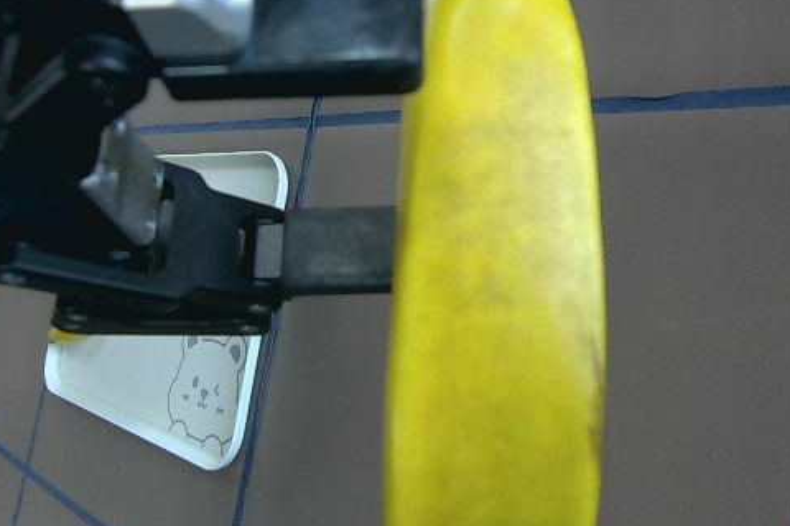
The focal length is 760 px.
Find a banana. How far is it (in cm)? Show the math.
Location: (496, 347)
Endpoints: (397, 258), (603, 267)
Size in pixels = √((603 − 397)² + (267 − 258)²) = 206 px
Physical size ≈ 3.4 cm
Depth = focal length × physical size ÷ size in pixels = 760 × 3.4 ÷ 206 = 12.5 cm
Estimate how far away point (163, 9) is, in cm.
12.0
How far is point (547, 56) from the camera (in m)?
0.133
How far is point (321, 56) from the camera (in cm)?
12.6
